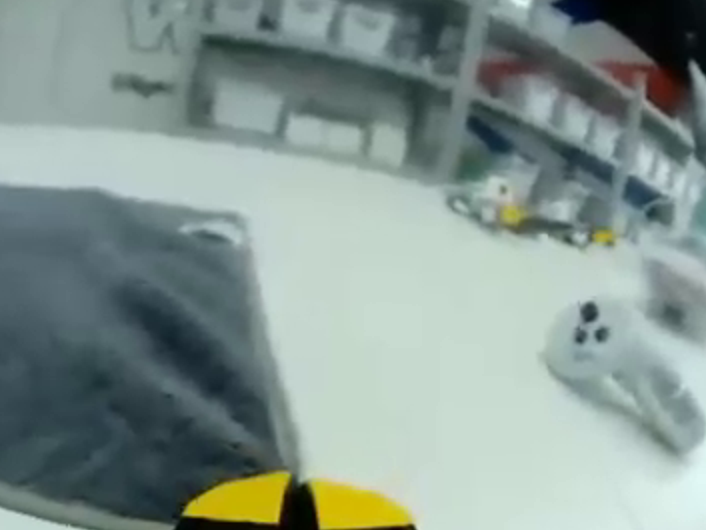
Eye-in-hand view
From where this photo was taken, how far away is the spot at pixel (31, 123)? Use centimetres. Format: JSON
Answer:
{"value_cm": 215.2}
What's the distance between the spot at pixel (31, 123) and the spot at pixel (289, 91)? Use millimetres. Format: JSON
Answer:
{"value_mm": 1789}
